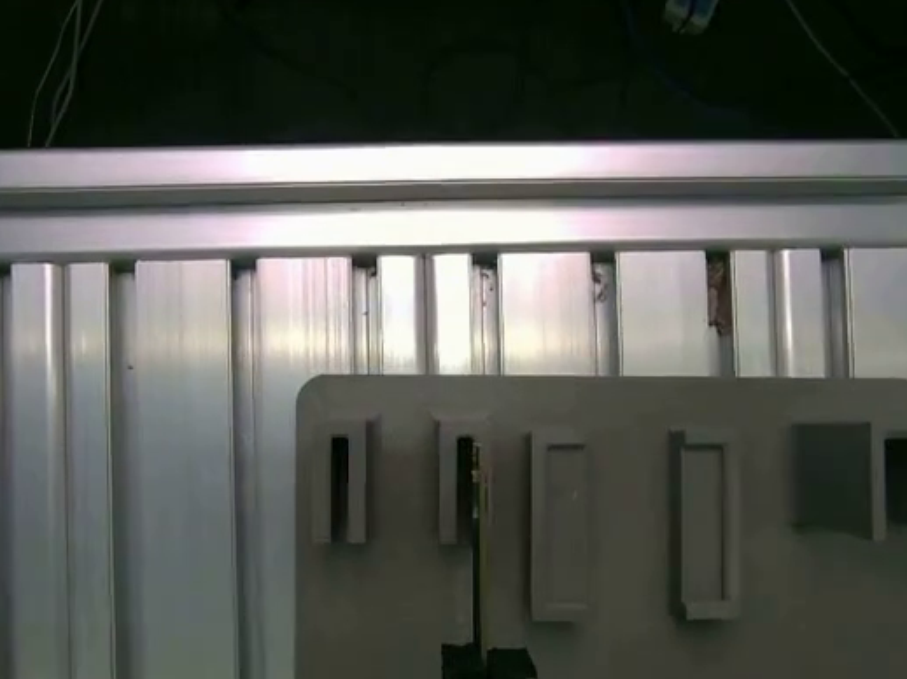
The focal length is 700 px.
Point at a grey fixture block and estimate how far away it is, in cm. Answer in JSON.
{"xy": [704, 455], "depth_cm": 21.5}
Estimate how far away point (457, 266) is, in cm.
23.1
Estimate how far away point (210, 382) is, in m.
0.227
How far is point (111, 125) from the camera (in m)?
1.046
